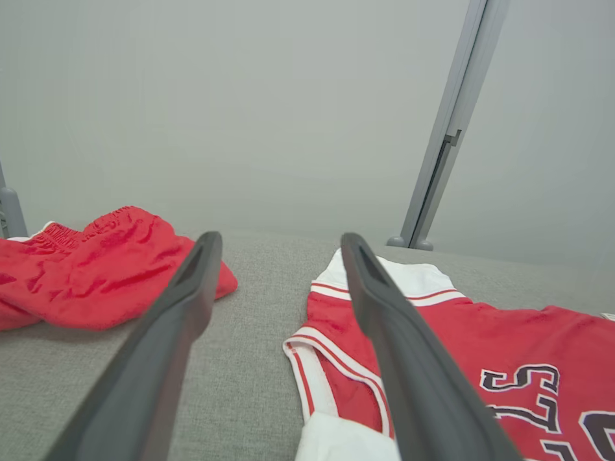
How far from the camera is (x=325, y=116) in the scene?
25.43 inches

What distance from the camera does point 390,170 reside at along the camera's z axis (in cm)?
69.8

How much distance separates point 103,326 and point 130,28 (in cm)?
59.7

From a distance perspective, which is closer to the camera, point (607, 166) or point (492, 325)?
point (492, 325)

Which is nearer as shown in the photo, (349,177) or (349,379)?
(349,379)

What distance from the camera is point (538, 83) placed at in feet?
2.014

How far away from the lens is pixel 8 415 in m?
0.188

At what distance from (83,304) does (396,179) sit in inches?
24.47

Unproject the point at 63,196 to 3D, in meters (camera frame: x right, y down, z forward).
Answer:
(-0.591, -0.081, 0.730)

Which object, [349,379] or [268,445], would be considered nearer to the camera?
[268,445]

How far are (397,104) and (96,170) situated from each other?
26.66 inches

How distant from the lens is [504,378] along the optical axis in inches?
10.17

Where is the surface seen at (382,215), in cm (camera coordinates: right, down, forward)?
(17.5, -3.4, 74.9)

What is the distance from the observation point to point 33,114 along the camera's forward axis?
64.0 cm

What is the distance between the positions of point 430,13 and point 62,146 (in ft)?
2.654

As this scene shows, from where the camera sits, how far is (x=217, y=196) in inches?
28.61

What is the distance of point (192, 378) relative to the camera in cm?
22.8

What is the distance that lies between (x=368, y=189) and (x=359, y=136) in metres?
0.120

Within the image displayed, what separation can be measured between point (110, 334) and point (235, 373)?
0.110 m

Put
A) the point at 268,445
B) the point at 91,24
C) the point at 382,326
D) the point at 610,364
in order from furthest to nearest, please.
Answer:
the point at 91,24
the point at 610,364
the point at 268,445
the point at 382,326

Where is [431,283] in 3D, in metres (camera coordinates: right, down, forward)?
(0.137, 0.059, 0.361)

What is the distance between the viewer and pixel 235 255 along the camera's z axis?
15.15 inches

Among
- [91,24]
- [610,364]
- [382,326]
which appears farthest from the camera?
[91,24]
